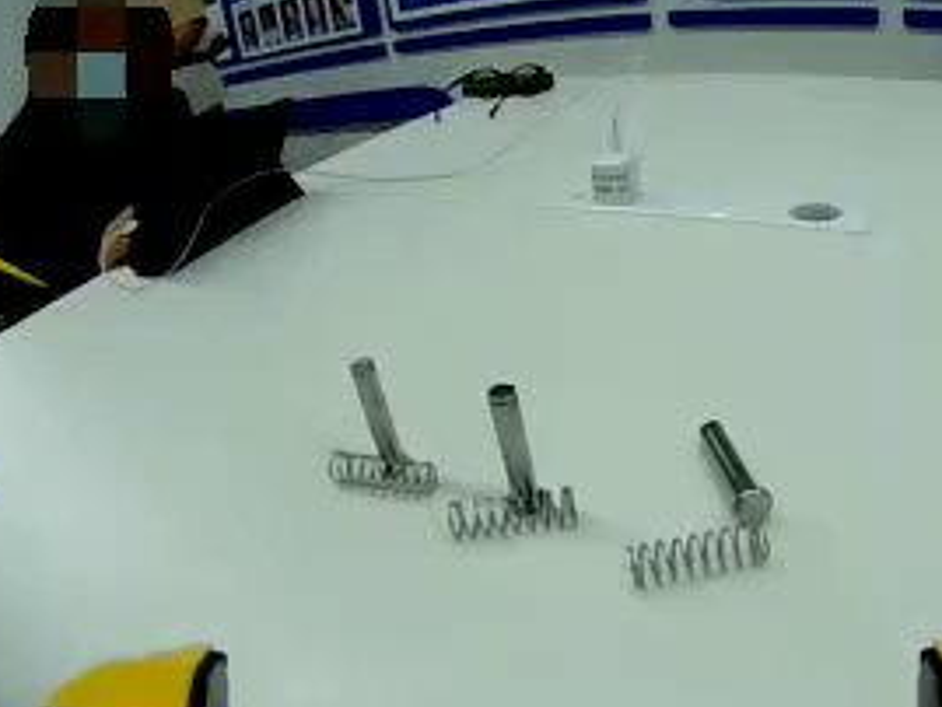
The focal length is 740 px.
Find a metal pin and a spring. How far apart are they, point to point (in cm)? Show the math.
Metal pin: at (747, 498), depth ≈ 26.6 cm
Spring: at (691, 558), depth ≈ 25.9 cm
Gap in the image plane ≈ 3.0 cm
Depth gap = 26.6 − 25.9 = 0.7 cm
Distance = √(gap in the image plane² + depth gap²) = √(3.0² + 0.7²) = 3.1 cm
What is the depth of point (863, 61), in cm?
205.4
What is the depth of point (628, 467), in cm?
31.9
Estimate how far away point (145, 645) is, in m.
0.245
